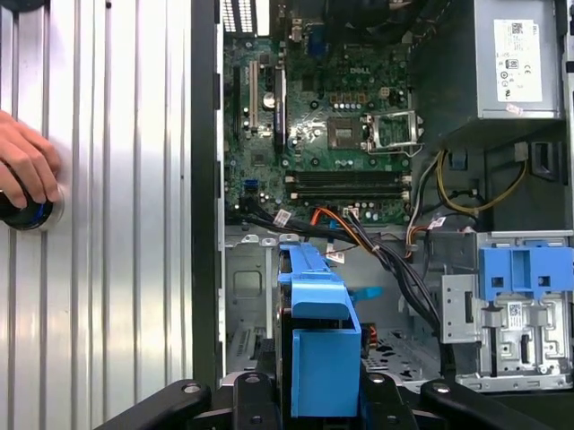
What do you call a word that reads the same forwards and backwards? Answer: A word that reads the same in both directions is called a palindrome.
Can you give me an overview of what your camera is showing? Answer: I'm looking down into an open desktop computer case, with a green circuit board, bundles of cables and a metal power supply box inside. A ridged silvery surface runs down the left, where a hand is holding something dark. Parts of a gripper reach in from the bottom edge, near some blue plastic pieces.
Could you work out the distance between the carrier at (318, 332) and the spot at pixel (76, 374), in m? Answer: About 0.480 meters apart.
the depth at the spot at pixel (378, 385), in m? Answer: 0.108 meters.
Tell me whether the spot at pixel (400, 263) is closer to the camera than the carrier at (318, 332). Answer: No.
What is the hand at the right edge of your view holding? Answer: The hand is actually at the left edge, and it is holding a dark, rounded object.
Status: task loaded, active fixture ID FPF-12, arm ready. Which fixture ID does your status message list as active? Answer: FPF-12
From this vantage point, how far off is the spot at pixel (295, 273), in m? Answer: Its depth is about 0.135 meters.
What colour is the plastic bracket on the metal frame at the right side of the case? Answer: Blue
